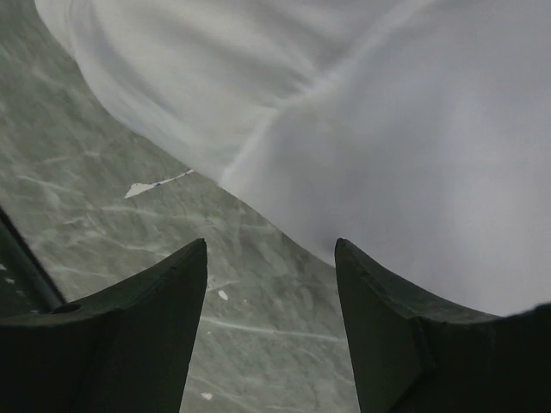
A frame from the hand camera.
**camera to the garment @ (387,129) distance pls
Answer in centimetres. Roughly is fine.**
approximately 15 cm

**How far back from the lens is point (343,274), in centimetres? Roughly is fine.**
approximately 13 cm

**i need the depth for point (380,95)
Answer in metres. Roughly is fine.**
approximately 0.15 m

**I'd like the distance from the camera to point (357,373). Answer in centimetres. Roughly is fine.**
approximately 10 cm

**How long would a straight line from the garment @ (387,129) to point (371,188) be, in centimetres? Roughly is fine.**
approximately 3 cm

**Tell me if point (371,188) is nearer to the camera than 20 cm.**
yes

